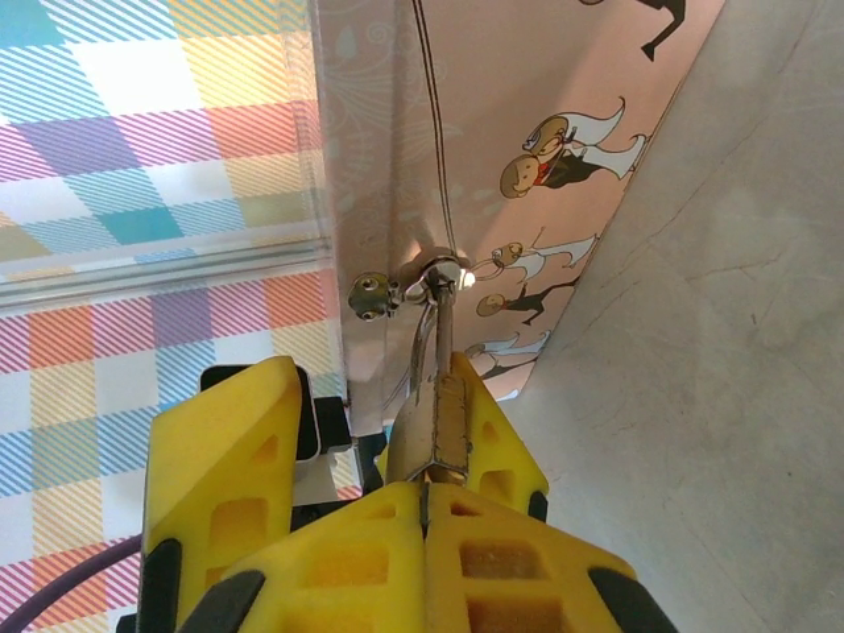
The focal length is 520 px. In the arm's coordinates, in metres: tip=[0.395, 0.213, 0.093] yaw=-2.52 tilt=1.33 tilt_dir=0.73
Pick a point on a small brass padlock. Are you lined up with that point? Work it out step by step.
Small brass padlock: at (450, 420)
Going straight down, the gripper lands at: (796, 431)
Gap right in the picture ≈ -0.020 m
Gap up in the picture ≈ 0.002 m
Picture right, in the arm's axes = (cos(yaw), sin(yaw)) = (cos(-2.52), sin(-2.52)) = (-0.813, -0.582)
Picture up, in the arm's axes = (-sin(yaw), cos(yaw)) = (0.582, -0.813)
Move = gap right · picture right + gap up · picture up = -0.020 · (-0.813, -0.582) + 0.002 · (0.582, -0.813) = (0.017, 0.010) m
Goal = tip + move = (0.395, 0.213) + (0.017, 0.010) = (0.412, 0.223) m
Distance to move = √(0.017² + 0.010²) = 0.01972 m
Lined up (within 0.02 m)? 0.01972 < 0.02, so yes
